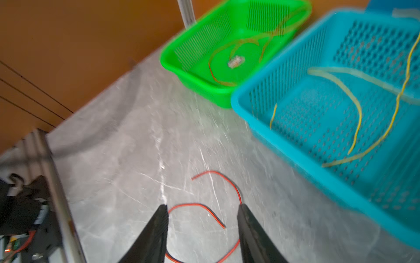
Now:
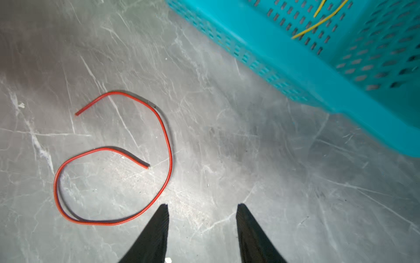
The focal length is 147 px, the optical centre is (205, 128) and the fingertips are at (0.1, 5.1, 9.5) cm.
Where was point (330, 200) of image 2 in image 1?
out of view
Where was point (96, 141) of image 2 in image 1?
[195, 198]
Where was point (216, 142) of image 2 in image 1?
[277, 224]
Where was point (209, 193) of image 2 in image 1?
out of view
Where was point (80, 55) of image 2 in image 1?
[200, 148]
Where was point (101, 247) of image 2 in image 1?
out of view
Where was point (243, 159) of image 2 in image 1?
[301, 246]
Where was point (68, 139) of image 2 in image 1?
[179, 193]
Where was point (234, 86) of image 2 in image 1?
[291, 185]
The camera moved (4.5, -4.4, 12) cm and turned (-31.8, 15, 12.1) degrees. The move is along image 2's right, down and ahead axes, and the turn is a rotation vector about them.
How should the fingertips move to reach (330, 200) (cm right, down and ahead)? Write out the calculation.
Match in image 1: out of view, so can't triangulate
Depth by eye ≈ 17.8 cm
Right of the camera ≈ 15.1 cm
Down from the camera ≈ 8.1 cm
Offset = (right, down, depth) - fingertips = (15.1, 8.1, 17.8) - (0.1, 5.1, 9.5) = (15.0, 3.0, 8.3) cm
Between the fingers? no
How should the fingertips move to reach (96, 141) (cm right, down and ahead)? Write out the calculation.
Match in image 1: (195, 198)
Lens distortion: small
Without the rotation = (195, 198) rotated by (31.8, -15, -12.1) degrees = (163, 117)
Disparity in x = 163 - 96 = 67 px
Pixels from centre = 163 - 205 = -42 px
Depth = (focal length * move right - pixels from centre * move ahead) / disparity = (147 * 4.5 - (-42) * 12) / 67 = (661.5 - (-504)) / 67 = 1165.5 / 67 = 17.4 cm
Right of the camera ≈ -12.8 cm
Down from the camera ≈ 1.4 cm
Offset = (right, down, depth) - fingertips = (-12.8, 1.4, 17.4) - (0.1, 5.1, 9.5) = (-12.9, -3.7, 7.9) cm
Between the fingers? no
